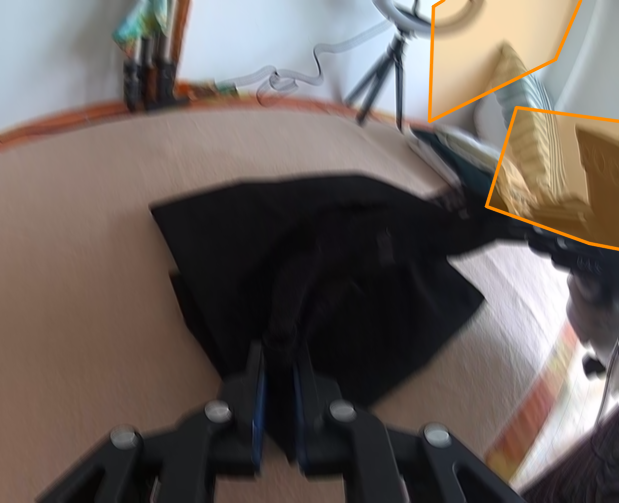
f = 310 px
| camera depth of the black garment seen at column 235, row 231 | 0.221m |
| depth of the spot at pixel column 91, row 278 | 0.165m |
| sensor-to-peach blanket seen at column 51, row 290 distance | 0.147m |
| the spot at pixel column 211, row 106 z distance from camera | 0.416m |
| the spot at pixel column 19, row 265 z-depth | 0.149m |
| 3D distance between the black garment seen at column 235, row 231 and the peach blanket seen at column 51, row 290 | 0.142m |
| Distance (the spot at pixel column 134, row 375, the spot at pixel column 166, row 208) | 0.135m |
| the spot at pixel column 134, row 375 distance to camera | 0.134m |
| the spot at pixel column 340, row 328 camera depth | 0.187m |
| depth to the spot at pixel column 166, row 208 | 0.220m |
